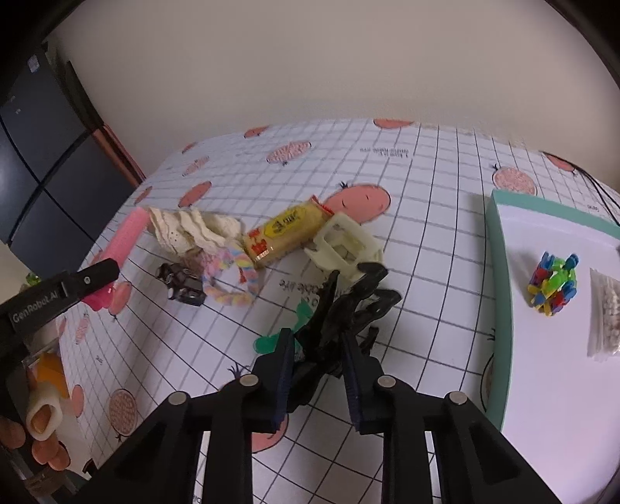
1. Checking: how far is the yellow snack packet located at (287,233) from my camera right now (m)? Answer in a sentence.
The distance between the lens and the yellow snack packet located at (287,233) is 0.200 meters.
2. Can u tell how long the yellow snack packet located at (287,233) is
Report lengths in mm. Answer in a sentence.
The maximum extent of the yellow snack packet located at (287,233) is roughly 82 millimeters.
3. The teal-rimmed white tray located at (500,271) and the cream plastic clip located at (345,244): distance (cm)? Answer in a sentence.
The distance separating the teal-rimmed white tray located at (500,271) and the cream plastic clip located at (345,244) is roughly 12.1 centimeters.
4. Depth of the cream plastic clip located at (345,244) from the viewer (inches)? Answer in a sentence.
The cream plastic clip located at (345,244) appears at a camera distance of 6.9 inches.
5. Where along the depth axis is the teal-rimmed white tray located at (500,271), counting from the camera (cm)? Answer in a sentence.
The distance from the camera to the teal-rimmed white tray located at (500,271) is 13.4 centimeters.
